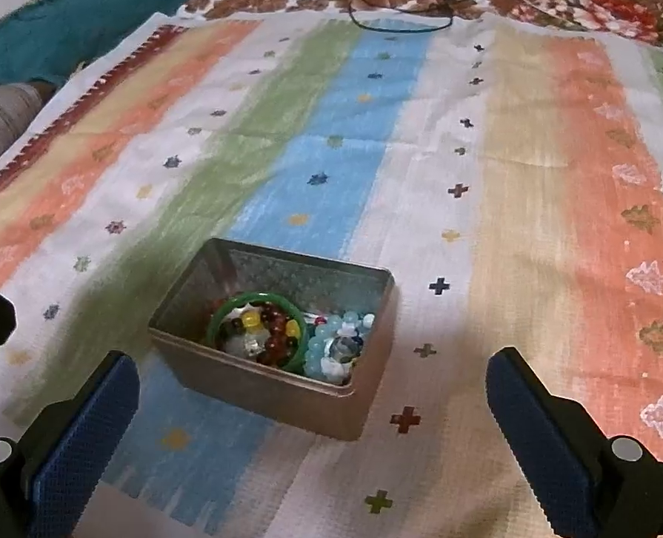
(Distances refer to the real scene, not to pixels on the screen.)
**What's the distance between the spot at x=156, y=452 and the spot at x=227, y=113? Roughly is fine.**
44 cm

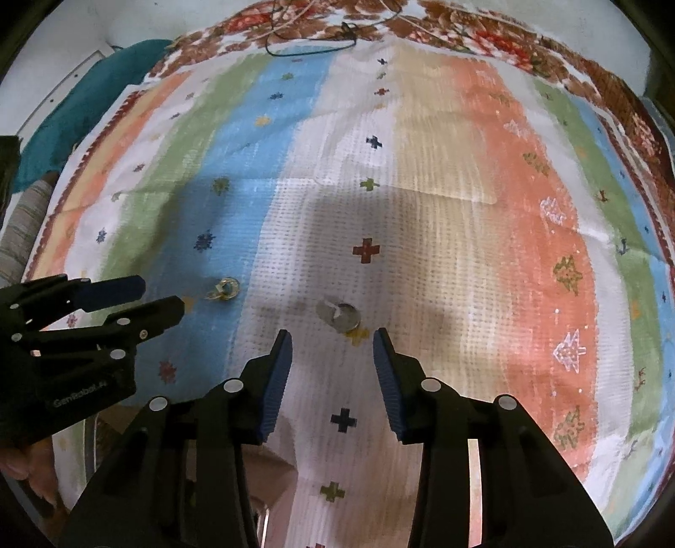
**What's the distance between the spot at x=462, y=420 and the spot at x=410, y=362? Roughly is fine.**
3 cm

